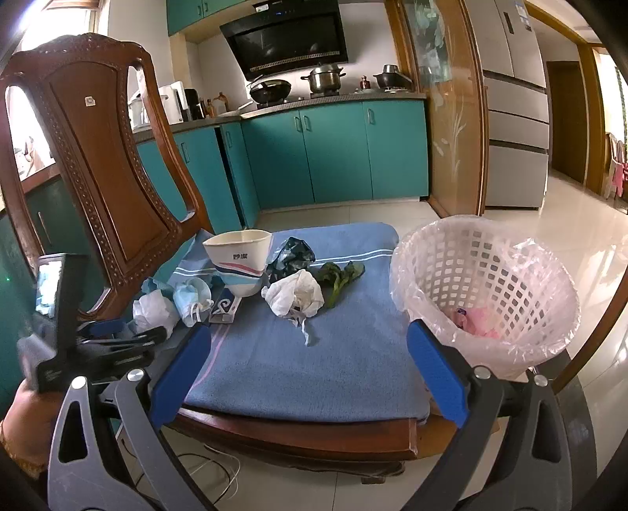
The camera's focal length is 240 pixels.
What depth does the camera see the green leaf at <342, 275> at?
About 341 millimeters
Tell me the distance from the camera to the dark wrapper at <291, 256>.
About 338 millimeters
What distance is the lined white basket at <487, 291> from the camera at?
About 356 millimeters
